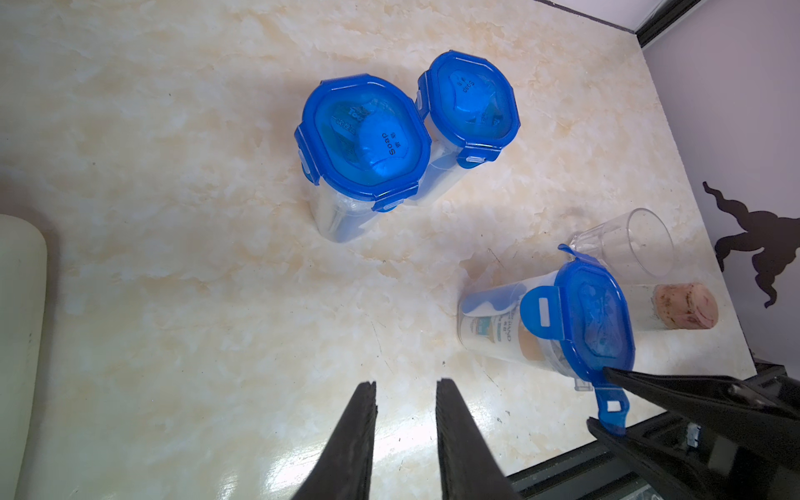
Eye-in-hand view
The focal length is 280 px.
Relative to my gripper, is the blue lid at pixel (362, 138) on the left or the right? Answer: left
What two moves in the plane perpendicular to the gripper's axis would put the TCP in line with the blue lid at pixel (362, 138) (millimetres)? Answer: left by 26 / up by 62
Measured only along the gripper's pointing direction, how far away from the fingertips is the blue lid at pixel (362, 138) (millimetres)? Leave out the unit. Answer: 124
